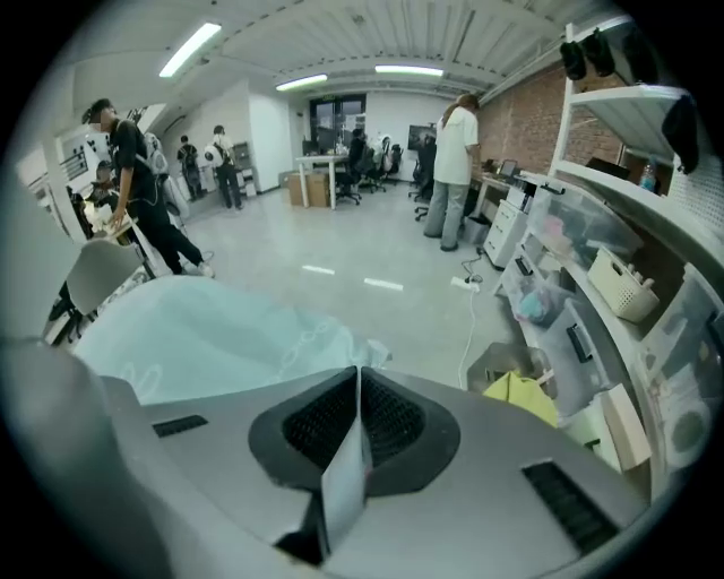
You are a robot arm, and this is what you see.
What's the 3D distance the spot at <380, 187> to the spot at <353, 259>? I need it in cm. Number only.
306

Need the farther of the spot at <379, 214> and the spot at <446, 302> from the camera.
spot at <379, 214>

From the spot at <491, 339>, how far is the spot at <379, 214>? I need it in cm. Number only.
205

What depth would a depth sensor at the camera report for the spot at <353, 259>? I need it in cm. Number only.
143

